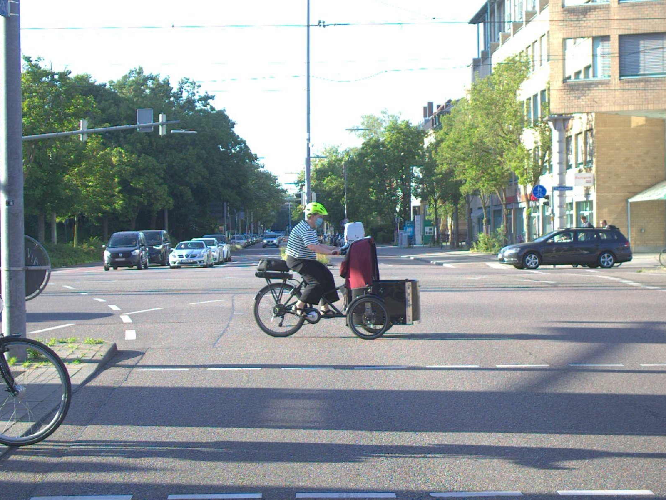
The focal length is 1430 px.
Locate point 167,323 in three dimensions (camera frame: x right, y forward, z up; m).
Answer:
(-2.33, 20.04, -1.02)

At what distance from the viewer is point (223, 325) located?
63.1 feet

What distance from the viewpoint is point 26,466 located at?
28.8ft

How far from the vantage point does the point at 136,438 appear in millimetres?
9749

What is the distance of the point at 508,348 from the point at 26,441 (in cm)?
748

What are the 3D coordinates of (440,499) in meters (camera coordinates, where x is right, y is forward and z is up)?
(0.58, 7.74, -1.34)

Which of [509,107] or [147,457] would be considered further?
[509,107]

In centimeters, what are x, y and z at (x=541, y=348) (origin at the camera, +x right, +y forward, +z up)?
(228, 1561, -107)

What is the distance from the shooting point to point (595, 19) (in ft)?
219

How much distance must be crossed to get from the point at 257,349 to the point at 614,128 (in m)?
63.2

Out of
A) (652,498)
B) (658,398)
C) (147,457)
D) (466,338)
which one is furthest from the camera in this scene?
(466,338)

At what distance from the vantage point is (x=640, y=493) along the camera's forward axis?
7.83 meters

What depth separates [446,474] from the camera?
27.5ft

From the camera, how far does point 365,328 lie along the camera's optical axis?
1719 cm

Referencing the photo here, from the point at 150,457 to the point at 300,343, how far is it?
757 cm

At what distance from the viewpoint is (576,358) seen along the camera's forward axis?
14705 millimetres

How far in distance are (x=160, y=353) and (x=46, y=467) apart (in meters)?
6.82

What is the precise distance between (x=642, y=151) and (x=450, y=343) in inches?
2470

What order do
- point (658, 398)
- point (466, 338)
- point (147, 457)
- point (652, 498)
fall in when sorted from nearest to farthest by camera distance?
1. point (652, 498)
2. point (147, 457)
3. point (658, 398)
4. point (466, 338)

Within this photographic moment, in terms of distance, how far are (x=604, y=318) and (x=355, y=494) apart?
12535mm

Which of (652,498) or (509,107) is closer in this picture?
(652,498)

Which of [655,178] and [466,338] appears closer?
[466,338]

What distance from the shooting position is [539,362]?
1435 cm
